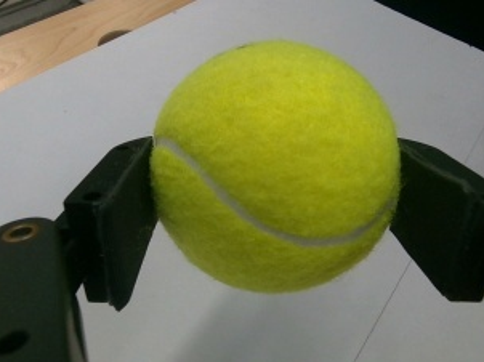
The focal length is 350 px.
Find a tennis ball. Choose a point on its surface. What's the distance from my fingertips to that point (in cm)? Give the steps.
Where the fingertips would meet: at (263, 177), depth ≈ 10.8 cm
Tennis ball: at (274, 154), depth ≈ 7.8 cm
Ahead = object depth − fingertip depth = 7.8 − 10.8 = -3.0 cm
Right of the fingertips ≈ 0.1 cm
Down from the fingertips ≈ -0.4 cm
Total distance = √(ahead² + right² + down²) = √((-3.0)² + 0.1² + (-0.4)²) = 3.0 cm
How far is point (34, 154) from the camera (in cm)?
23.0
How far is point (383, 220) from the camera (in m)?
0.093
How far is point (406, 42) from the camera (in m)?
0.365
